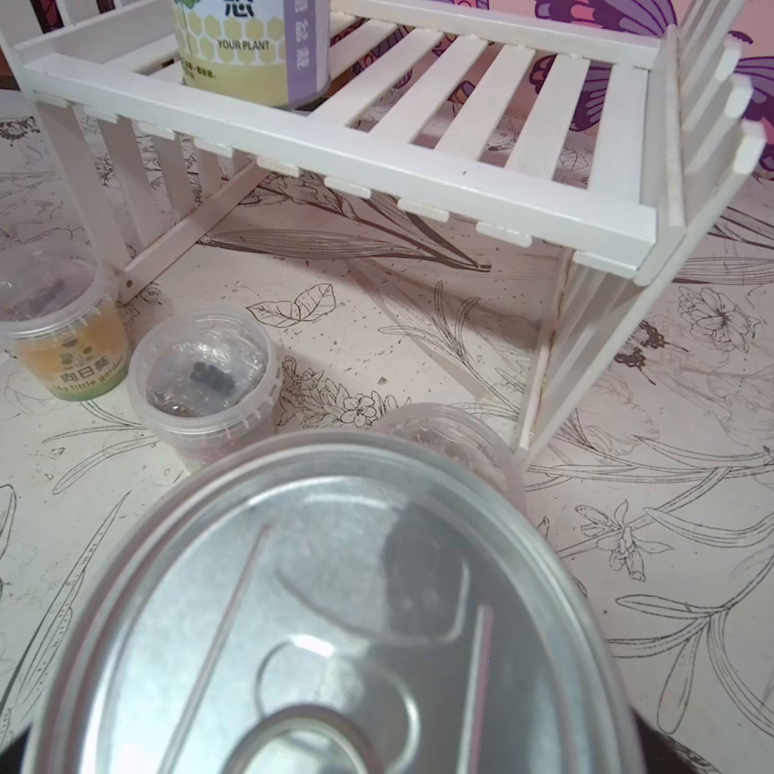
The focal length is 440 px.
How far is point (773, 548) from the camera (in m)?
0.223
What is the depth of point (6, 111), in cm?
49.2
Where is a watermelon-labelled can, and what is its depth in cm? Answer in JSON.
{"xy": [251, 46], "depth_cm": 18.5}
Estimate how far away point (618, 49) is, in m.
0.255
